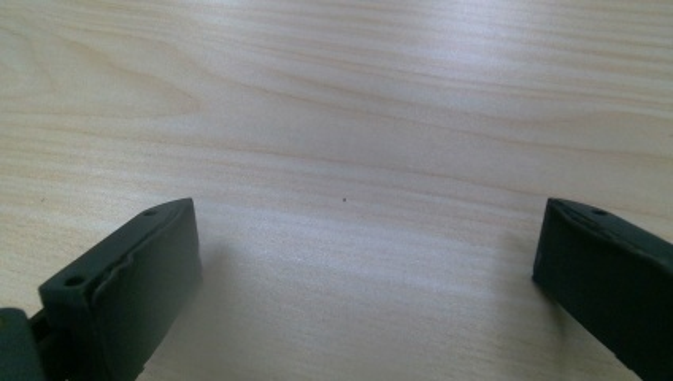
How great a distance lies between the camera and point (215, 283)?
97mm

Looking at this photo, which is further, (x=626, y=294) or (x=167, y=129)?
(x=167, y=129)

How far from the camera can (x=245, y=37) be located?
0.469 ft

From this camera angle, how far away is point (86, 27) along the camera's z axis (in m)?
0.144

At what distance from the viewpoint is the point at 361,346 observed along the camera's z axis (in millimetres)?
89

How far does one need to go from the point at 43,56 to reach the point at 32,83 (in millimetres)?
15

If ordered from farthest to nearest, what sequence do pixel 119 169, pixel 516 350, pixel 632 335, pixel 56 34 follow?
pixel 56 34 → pixel 119 169 → pixel 516 350 → pixel 632 335

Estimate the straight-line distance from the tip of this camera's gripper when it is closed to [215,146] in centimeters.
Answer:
5.5

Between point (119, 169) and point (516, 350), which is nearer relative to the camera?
point (516, 350)

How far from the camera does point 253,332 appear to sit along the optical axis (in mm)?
93

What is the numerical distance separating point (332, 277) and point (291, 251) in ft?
0.046

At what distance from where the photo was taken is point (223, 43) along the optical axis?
14.1cm

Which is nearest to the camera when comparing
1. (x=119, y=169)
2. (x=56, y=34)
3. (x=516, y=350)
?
(x=516, y=350)

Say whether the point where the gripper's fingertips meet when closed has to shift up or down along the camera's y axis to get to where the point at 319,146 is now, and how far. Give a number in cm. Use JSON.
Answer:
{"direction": "up", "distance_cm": 2.1}

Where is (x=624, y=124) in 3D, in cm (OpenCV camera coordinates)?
(10.0, -2.3, 11.8)

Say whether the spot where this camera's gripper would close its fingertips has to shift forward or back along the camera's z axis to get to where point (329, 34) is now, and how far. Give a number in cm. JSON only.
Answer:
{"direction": "forward", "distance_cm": 3.1}

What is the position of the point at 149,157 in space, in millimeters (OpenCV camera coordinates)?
(-63, -11, 116)

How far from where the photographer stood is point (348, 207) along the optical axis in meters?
0.105

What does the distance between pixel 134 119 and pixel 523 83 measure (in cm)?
14.2

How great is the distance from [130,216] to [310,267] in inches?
2.33

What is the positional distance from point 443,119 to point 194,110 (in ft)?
0.293

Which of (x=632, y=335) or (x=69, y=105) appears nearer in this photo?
(x=632, y=335)

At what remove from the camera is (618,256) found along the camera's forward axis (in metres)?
0.063

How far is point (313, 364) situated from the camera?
0.293 feet

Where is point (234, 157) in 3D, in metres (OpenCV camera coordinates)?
(-0.034, -0.011, 0.116)

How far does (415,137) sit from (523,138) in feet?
0.119

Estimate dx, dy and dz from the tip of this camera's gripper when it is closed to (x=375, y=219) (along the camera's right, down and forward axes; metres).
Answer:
(0.003, 0.002, -0.009)
